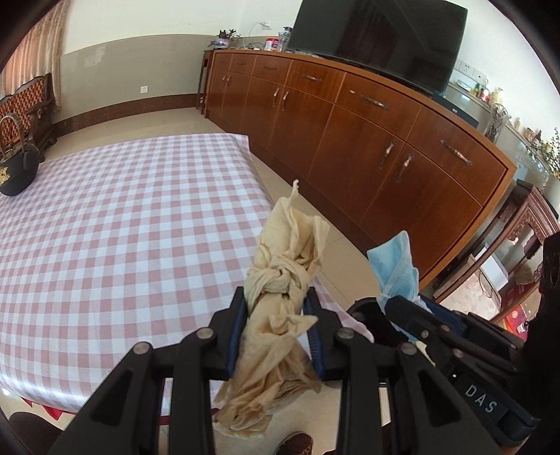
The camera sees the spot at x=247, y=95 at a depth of 1.271 metres.
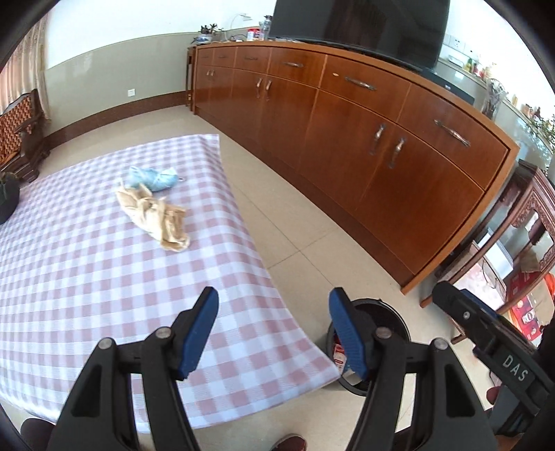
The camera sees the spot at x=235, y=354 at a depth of 0.166 metres.
